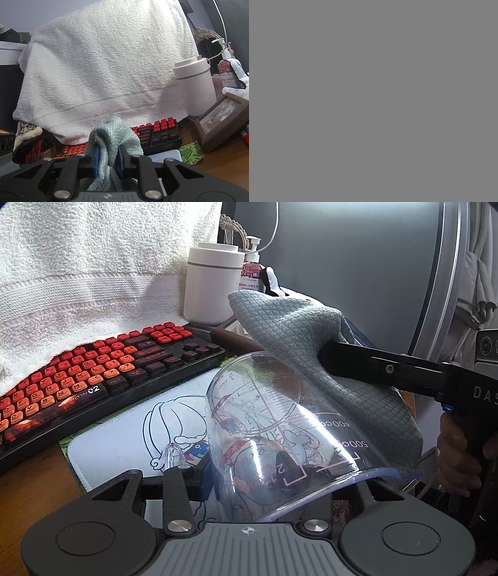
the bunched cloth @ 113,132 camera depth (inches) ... 5.1
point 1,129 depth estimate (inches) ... 15.7
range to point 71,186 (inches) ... 2.3
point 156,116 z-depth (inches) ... 17.8
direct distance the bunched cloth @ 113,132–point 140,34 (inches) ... 14.8
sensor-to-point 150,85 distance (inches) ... 17.0
